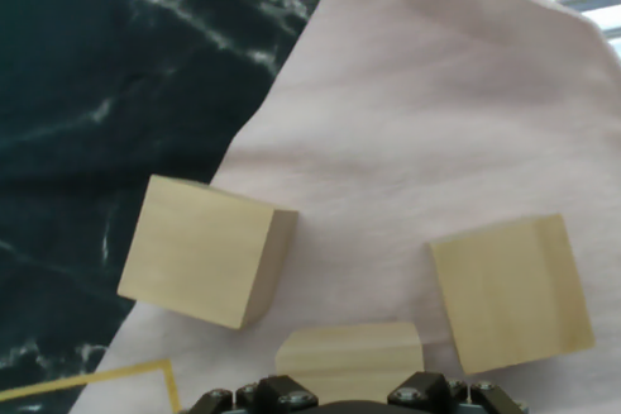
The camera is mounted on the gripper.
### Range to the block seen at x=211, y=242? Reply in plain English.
From the viewpoint of this photo, the block seen at x=211, y=242 is 264 millimeters away.

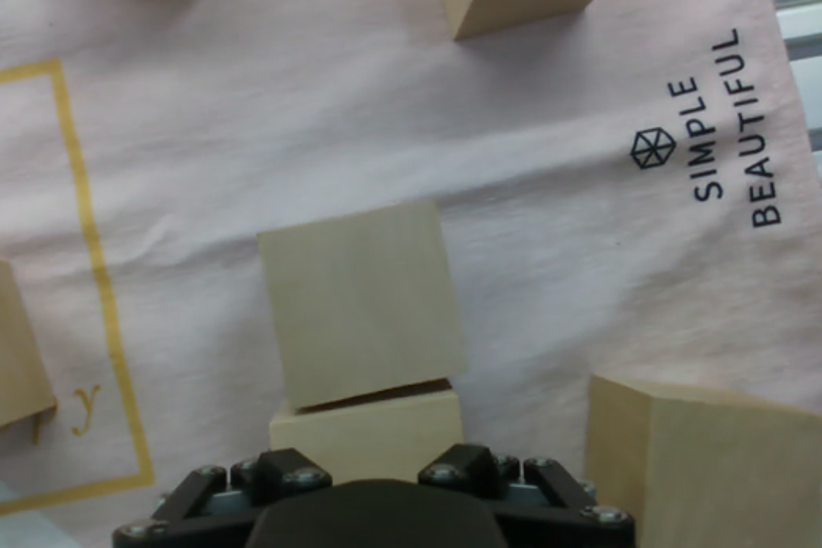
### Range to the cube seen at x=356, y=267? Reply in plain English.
From the viewpoint of this photo, the cube seen at x=356, y=267 is 227 millimeters away.

